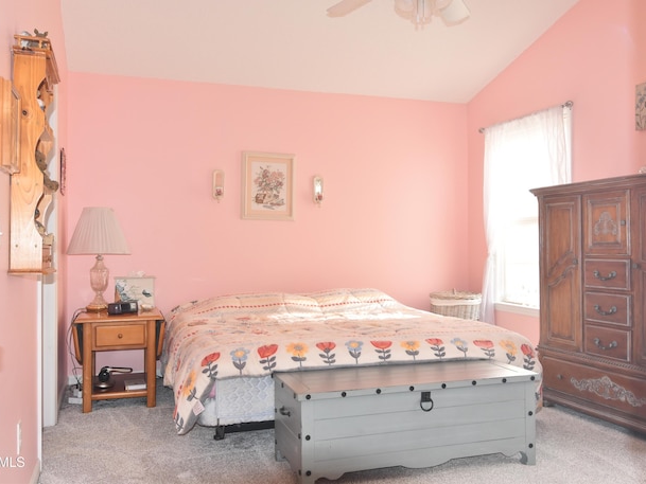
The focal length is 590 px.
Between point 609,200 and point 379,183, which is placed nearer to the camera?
point 609,200

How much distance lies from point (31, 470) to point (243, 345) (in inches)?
41.1

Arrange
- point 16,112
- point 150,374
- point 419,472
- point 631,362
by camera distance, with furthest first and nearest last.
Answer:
point 150,374, point 631,362, point 419,472, point 16,112

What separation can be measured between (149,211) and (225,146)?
80cm

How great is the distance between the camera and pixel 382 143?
5316mm

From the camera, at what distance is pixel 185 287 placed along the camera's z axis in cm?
470

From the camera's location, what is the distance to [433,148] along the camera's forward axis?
548cm

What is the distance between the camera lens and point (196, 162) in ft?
15.6

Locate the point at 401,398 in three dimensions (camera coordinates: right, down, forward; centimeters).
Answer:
(34, 68, 258)

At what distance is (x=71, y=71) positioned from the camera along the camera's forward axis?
14.6ft

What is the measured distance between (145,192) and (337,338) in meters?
2.27

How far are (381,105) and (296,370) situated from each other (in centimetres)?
308

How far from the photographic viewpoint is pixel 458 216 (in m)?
5.55

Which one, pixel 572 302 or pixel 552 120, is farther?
pixel 552 120

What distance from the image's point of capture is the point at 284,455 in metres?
2.76

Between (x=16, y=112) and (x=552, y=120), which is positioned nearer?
(x=16, y=112)

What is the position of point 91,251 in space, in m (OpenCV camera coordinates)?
(-1.53, 0.06, 3.95)

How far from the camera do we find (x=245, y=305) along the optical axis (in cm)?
430

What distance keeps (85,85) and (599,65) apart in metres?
3.72

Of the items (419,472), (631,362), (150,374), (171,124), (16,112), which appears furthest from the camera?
(171,124)

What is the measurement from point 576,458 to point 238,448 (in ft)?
5.49

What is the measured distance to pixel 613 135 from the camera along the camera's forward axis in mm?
3916

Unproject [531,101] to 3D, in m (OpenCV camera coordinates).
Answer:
(1.66, -1.12, 4.70)
